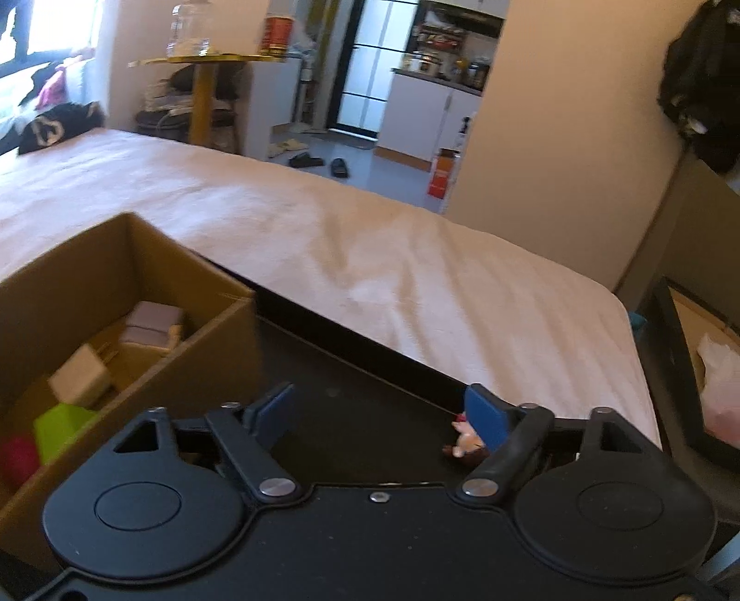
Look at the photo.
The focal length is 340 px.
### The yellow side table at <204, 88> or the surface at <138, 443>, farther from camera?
The yellow side table at <204, 88>

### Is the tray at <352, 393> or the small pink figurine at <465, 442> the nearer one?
The small pink figurine

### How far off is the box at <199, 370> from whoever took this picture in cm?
15.3 centimeters

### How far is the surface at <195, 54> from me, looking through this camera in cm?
65.4 centimeters

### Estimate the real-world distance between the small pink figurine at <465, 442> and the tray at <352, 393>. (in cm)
9.4 centimeters

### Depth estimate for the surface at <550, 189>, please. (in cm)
132.5 centimeters

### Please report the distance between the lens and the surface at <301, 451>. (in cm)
21.5 centimeters

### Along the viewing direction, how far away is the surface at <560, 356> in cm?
36.6 centimeters

